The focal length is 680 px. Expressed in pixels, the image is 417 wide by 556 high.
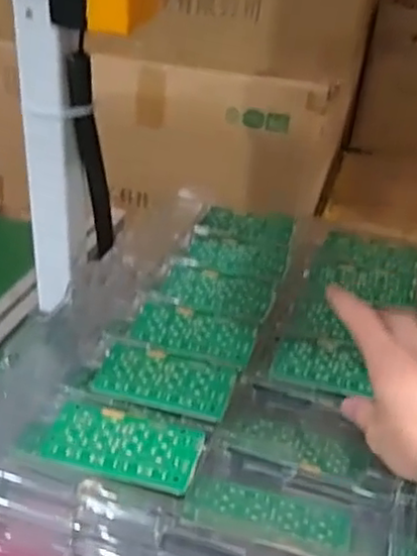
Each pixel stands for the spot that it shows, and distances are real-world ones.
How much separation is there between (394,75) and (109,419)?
1200 millimetres

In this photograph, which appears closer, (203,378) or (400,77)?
(203,378)

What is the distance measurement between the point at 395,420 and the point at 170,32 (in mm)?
753

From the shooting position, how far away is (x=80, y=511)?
1.229ft

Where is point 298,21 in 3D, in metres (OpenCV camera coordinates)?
(0.118, -0.337, 0.951)

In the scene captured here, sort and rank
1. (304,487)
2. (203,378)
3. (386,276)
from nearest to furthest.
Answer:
(304,487) → (203,378) → (386,276)

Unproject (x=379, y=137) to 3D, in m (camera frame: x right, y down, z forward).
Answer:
(0.357, -0.292, 1.497)

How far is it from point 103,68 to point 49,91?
0.46 m

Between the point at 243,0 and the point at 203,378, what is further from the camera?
the point at 243,0

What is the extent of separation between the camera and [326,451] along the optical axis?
17.75 inches

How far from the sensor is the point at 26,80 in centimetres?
58.0

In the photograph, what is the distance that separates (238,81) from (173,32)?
11.3 cm

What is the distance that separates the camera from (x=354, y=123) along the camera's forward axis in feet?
4.90

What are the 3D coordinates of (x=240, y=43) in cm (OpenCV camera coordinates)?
(4.3, -32.1, 98.2)

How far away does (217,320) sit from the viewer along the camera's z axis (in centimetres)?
54.1

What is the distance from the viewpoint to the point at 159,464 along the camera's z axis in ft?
1.32

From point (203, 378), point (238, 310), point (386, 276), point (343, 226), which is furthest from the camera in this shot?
point (343, 226)

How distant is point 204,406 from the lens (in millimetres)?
458

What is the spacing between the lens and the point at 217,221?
28.45 inches

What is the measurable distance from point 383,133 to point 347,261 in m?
0.91

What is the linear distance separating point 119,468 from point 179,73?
29.05 inches

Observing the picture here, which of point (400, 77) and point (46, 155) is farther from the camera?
point (400, 77)

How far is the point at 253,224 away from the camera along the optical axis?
0.72 meters
